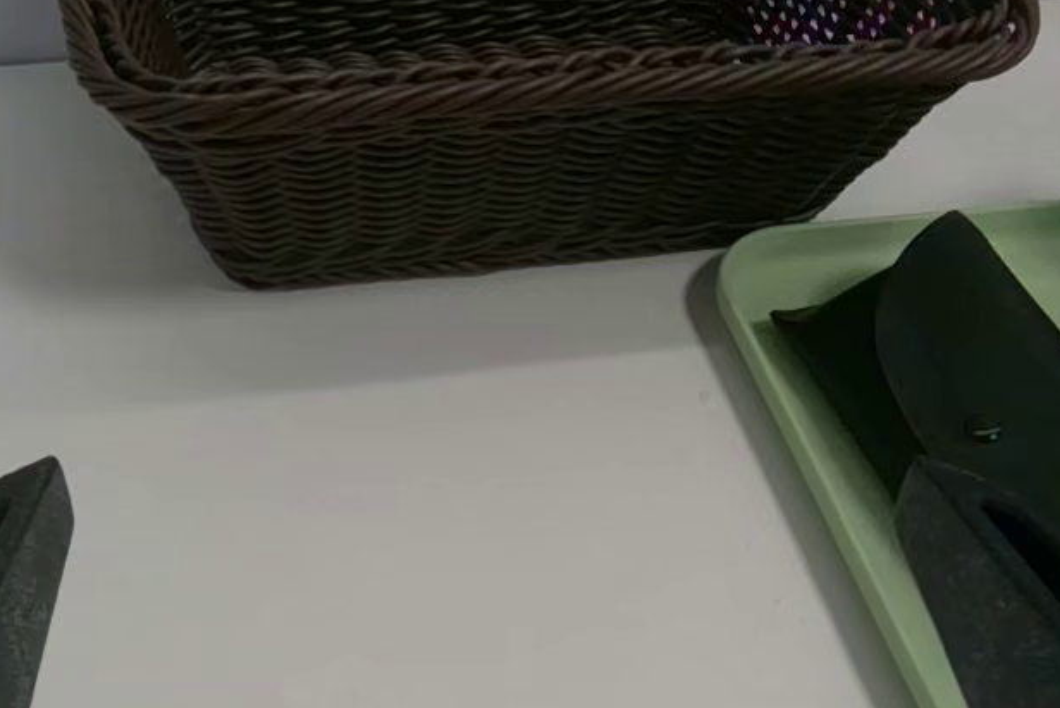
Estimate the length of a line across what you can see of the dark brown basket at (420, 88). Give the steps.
Physical size ≈ 25.4 cm
Opposite edges: (93, 98), (945, 98)
Size in the image = 945 - 93 = 852 px
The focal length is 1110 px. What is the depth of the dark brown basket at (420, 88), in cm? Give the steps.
Depth = focal length · physical size / size in the image = 1110 · 25.4 / 852 = 33.1 cm
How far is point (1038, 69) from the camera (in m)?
0.50
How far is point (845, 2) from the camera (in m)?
0.41
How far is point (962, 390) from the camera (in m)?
0.33
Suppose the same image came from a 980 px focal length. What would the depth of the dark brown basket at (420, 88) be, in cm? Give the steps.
Depth = focal length · physical size / size in the image = 980 · 25.4 / 852 = 29.2 cm
